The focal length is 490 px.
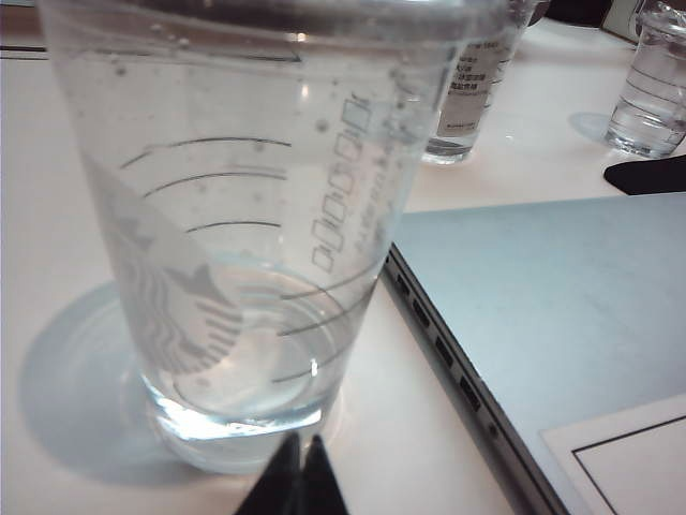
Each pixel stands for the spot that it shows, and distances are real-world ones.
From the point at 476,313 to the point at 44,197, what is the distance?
228 mm

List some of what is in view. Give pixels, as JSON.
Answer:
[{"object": "coffee cup", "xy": [247, 236]}]

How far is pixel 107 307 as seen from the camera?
0.675ft

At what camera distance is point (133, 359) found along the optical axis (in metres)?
0.19

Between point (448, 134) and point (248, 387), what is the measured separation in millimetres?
276

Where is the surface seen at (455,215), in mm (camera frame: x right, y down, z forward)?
(58, -25, 274)

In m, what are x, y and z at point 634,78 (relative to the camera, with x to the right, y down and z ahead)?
(0.246, -0.157, 0.427)

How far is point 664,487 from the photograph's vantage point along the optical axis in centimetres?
15.8

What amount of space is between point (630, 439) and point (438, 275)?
0.10m

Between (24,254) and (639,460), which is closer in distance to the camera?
(639,460)

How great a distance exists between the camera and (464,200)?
1.095 ft

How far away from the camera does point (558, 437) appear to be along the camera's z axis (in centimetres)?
16.7

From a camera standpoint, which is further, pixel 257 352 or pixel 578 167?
pixel 578 167

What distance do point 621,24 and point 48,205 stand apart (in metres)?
0.98

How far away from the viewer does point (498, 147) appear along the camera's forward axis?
419 millimetres

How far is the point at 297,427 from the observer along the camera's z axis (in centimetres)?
17.0

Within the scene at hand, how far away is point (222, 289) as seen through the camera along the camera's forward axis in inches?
4.08

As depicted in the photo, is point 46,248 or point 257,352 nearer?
point 257,352
